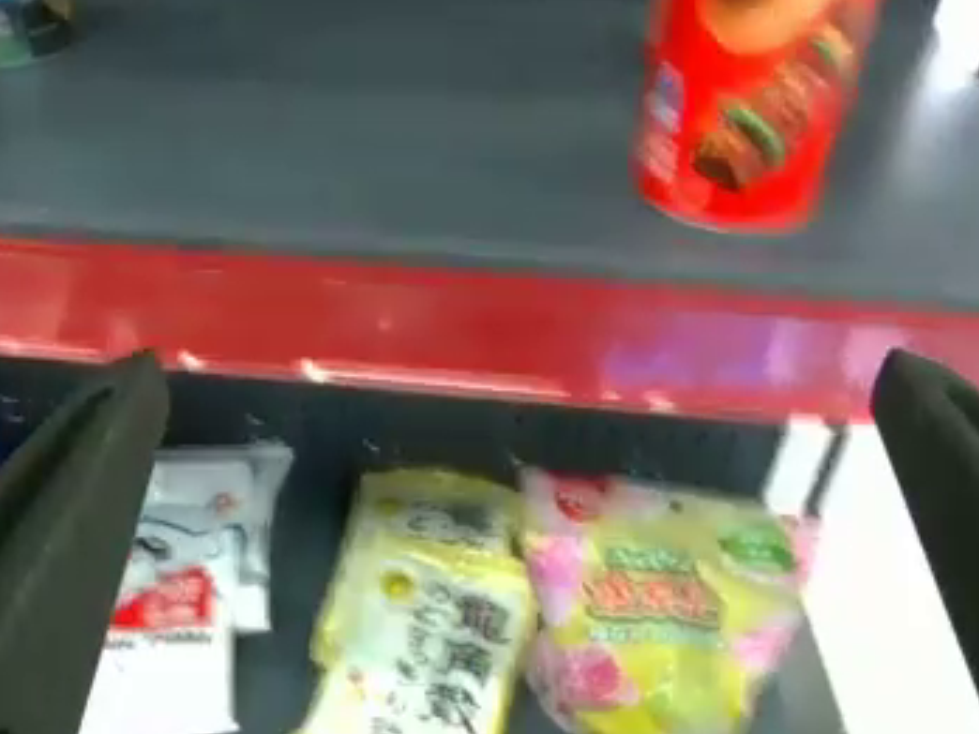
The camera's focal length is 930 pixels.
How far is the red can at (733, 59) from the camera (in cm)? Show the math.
Real size ≈ 6.2 cm
Opposite edges: (652, 49), (856, 75)
Apparent size = √((856 − 652)² + (75 − 49)²) = 206 px
Distance from the camera = focal length × real size / apparent size = 930 × 6.2 / 206 = 28.0 cm
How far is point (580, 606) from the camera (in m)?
0.577
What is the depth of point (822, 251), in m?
0.309
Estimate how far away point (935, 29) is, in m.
0.473
